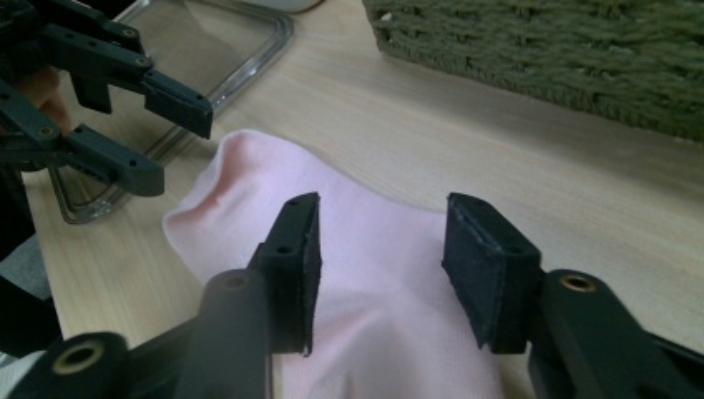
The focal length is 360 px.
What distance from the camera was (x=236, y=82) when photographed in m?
0.246

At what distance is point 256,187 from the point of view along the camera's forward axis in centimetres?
18.5

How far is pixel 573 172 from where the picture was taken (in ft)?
0.431

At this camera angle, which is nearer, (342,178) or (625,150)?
(625,150)

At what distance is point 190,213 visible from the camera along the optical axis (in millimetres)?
191

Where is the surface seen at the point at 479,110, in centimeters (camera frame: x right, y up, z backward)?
(5.8, 4.0, -16.2)

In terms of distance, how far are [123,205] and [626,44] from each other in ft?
0.864

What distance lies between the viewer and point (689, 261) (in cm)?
10.5

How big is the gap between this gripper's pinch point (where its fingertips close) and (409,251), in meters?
0.033

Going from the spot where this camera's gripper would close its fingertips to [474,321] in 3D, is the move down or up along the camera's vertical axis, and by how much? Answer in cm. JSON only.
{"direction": "down", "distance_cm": 2.3}

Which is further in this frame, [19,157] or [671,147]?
[19,157]

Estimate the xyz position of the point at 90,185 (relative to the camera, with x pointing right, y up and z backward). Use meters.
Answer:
(-0.182, 0.009, -0.250)

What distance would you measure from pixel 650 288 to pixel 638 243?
0.014 metres

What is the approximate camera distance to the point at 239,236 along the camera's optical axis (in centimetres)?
17.6

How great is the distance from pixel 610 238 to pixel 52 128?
0.709ft

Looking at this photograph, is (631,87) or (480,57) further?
(480,57)

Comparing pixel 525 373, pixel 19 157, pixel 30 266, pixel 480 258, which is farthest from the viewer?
pixel 30 266

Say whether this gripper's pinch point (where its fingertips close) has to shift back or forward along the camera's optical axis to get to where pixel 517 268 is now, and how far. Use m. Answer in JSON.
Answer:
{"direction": "back", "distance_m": 0.041}

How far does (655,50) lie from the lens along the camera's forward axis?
108 millimetres

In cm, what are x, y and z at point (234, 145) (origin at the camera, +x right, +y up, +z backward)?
(-6.1, 2.8, -19.0)

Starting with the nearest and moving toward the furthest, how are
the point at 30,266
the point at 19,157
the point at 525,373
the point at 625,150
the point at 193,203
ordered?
the point at 525,373 → the point at 625,150 → the point at 19,157 → the point at 193,203 → the point at 30,266

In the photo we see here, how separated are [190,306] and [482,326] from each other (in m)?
0.135

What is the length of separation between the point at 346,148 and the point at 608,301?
134mm

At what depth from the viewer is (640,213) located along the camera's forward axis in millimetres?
116

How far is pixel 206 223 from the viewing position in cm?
18.9

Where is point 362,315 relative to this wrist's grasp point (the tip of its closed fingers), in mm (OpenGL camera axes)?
(-5, -36, -20)

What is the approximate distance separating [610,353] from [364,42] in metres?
0.210
